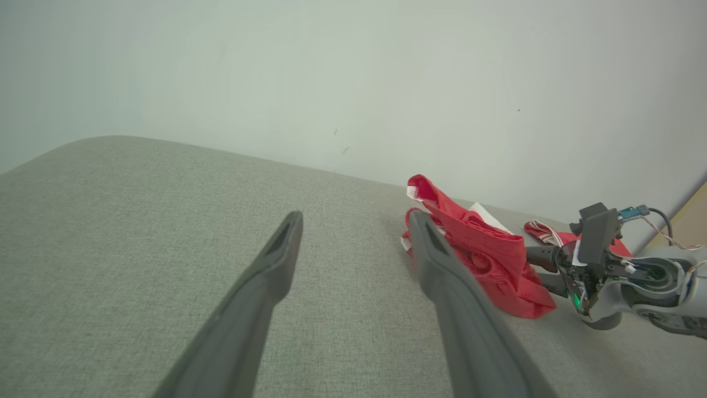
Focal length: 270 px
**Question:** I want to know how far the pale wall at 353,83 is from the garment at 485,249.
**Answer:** approx. 393 mm

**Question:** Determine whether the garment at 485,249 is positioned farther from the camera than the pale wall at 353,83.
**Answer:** no

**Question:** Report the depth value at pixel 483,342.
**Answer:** approx. 60 mm

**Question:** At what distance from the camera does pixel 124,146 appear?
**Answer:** approx. 355 mm

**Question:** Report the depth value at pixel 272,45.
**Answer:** approx. 449 mm

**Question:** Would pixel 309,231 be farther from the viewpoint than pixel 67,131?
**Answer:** no

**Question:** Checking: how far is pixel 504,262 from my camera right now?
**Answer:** approx. 270 mm

